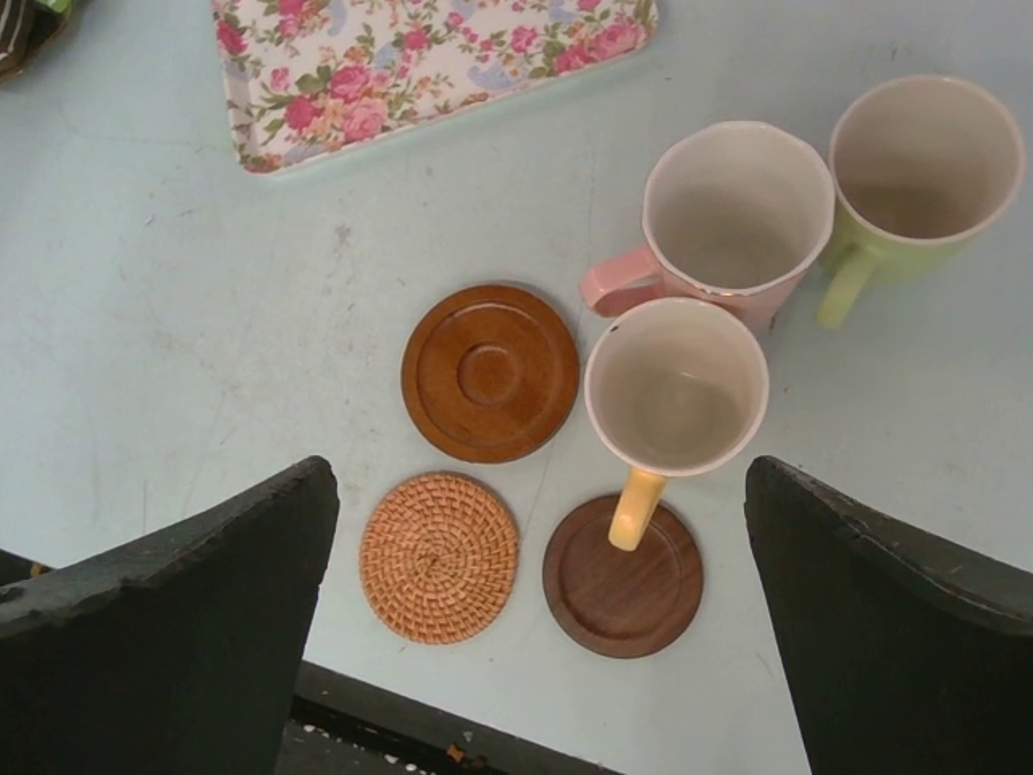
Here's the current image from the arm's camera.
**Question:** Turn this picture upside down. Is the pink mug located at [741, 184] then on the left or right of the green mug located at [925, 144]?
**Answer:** right

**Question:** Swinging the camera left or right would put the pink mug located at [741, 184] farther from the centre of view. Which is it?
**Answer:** left

